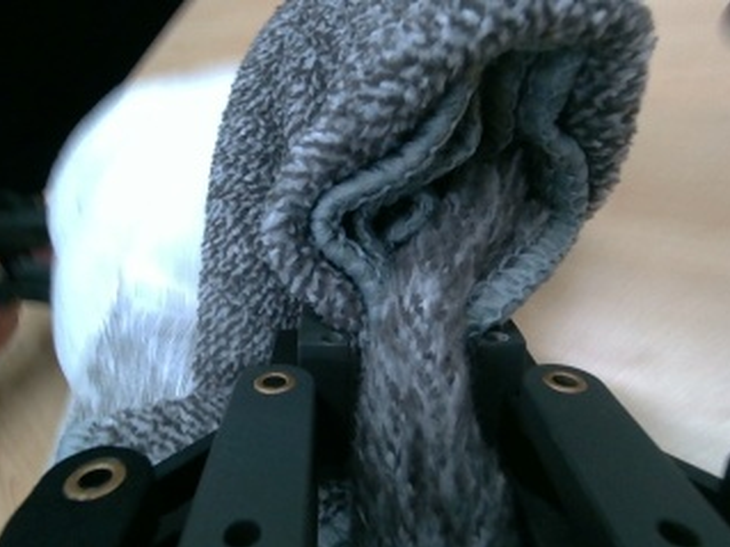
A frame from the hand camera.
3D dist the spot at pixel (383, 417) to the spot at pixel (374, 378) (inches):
0.2
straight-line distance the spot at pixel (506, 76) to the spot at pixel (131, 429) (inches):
3.4
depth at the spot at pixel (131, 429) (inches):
3.4
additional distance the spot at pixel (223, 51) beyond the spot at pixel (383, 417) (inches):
14.9
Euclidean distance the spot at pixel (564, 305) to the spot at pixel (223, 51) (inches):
15.6
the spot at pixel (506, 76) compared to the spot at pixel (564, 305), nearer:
spot at pixel (506, 76)
